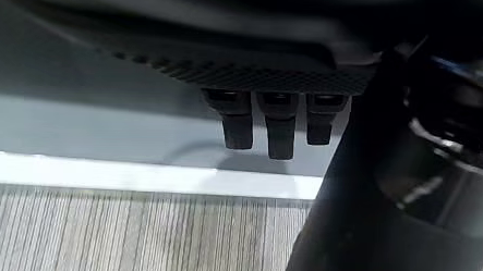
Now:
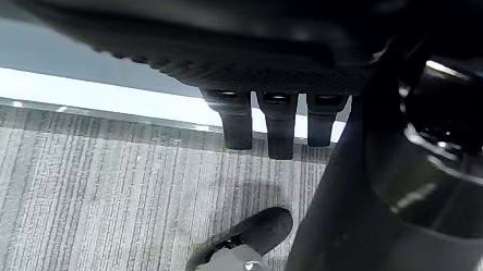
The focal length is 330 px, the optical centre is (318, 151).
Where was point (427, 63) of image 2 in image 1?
moved
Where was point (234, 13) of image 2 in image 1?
on the gripper
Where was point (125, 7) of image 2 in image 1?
on the gripper
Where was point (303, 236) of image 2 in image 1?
on the gripper
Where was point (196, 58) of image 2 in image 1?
on the gripper
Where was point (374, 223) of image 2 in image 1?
on the gripper
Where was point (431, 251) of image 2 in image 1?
on the gripper
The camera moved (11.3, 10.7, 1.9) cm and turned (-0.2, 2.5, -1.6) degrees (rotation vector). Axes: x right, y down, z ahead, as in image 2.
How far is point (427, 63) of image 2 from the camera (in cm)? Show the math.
In image 1: it moved, so can't triangulate
Depth ≈ 6.0 cm
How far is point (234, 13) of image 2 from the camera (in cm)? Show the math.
In image 1: it moves with the camera, so can't triangulate
Depth ≈ 5.4 cm
